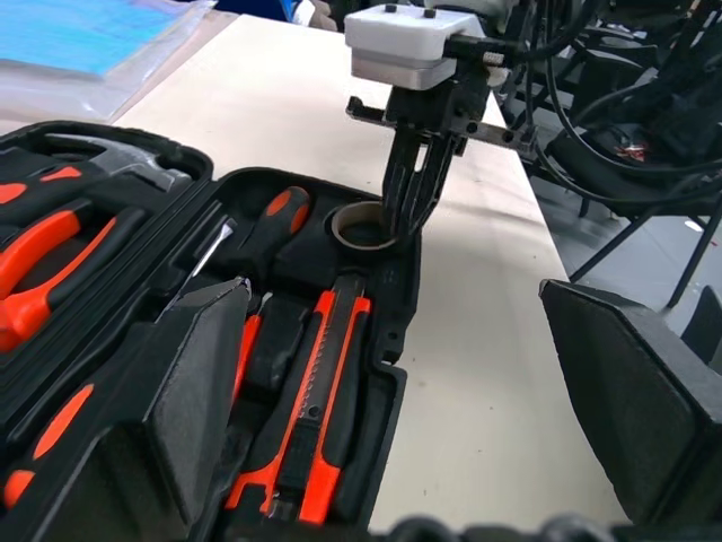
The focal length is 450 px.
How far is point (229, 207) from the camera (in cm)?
28.6
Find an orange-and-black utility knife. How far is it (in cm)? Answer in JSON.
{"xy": [287, 480], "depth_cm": 16.4}
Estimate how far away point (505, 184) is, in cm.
41.0
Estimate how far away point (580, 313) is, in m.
0.087
